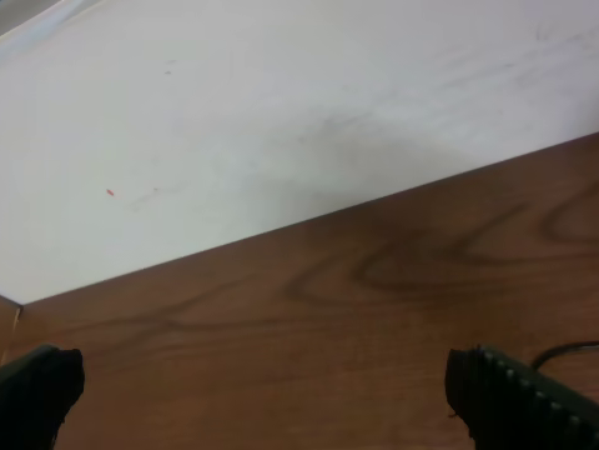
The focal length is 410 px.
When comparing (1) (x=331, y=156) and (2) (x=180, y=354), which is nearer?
(1) (x=331, y=156)

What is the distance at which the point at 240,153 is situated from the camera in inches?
18.07

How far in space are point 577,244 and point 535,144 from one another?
0.131 meters

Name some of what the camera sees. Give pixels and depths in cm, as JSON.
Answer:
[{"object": "plain white wall", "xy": [177, 125], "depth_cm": 41.9}]

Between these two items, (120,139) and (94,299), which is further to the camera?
(94,299)

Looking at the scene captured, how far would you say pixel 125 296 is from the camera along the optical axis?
24.17 inches

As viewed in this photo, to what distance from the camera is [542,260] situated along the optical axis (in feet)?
1.428

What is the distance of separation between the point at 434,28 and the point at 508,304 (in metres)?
0.275

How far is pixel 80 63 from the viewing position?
0.351 m

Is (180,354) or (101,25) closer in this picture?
(101,25)

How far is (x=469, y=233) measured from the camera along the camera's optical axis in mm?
478

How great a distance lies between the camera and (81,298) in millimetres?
648

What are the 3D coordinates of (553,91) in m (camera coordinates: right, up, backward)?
(0.260, 0.137, -0.437)

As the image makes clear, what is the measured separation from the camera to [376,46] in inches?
14.71

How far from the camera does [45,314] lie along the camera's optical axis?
2.163 feet

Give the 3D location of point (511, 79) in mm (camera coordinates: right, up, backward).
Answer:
(209, 145, -419)

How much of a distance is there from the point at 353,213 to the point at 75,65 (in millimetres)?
362

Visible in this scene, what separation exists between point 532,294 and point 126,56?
450 mm
